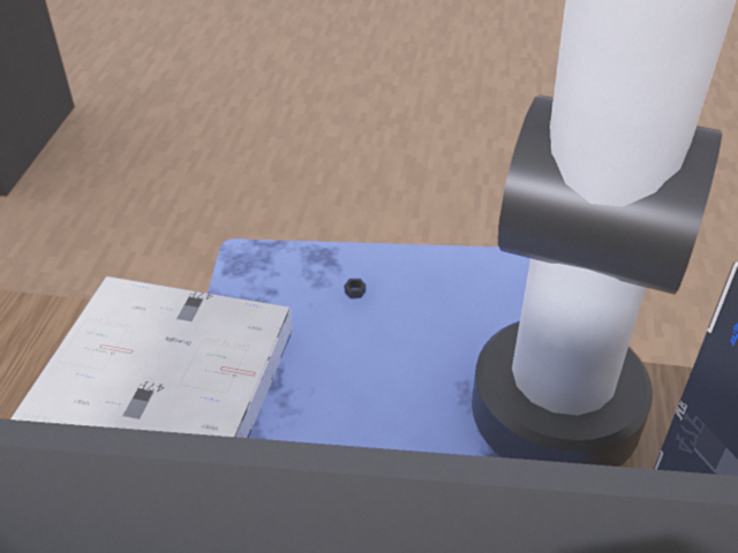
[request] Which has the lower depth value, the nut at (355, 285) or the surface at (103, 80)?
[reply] the nut at (355, 285)
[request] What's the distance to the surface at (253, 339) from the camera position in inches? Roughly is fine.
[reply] about 20 in
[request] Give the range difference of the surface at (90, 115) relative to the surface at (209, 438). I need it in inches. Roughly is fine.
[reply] about 81 in
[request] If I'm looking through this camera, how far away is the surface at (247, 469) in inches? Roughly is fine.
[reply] about 11 in
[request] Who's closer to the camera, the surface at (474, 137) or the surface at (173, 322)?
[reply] the surface at (173, 322)
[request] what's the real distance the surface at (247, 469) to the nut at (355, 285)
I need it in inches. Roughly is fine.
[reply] about 12 in
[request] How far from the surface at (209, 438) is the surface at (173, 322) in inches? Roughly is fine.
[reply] about 10 in
